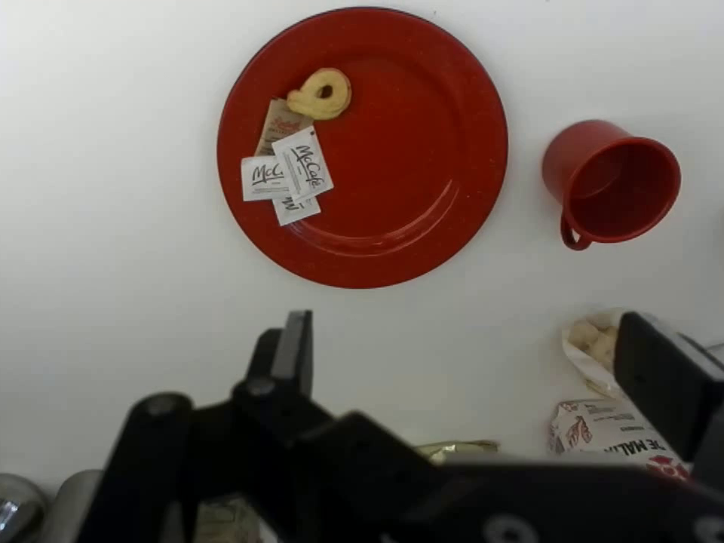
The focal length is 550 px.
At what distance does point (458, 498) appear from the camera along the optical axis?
0.078 metres

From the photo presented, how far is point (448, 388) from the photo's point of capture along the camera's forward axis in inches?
26.59

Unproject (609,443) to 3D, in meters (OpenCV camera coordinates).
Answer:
(0.273, 0.190, 0.613)

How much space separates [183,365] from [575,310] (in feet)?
1.491

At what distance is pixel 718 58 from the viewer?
488mm

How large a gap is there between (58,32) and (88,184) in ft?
0.448

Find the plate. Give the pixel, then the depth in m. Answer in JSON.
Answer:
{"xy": [403, 142], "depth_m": 0.515}

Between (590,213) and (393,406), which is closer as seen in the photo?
(590,213)

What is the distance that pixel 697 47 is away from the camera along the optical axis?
482mm

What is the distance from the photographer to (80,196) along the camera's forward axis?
540 millimetres

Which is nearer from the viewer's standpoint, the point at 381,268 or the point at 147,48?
the point at 147,48

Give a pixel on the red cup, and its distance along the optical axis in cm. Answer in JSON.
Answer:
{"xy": [572, 162], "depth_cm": 46.1}

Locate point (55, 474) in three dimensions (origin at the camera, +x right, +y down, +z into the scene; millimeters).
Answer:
(-413, 274, 741)

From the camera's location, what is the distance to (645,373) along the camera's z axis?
5.75 inches

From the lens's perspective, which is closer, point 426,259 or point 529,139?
point 529,139

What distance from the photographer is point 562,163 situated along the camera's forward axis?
18.93 inches

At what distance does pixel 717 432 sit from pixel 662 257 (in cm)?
55.5

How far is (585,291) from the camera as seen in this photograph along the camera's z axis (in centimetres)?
60.7

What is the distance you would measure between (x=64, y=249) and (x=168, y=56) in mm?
234
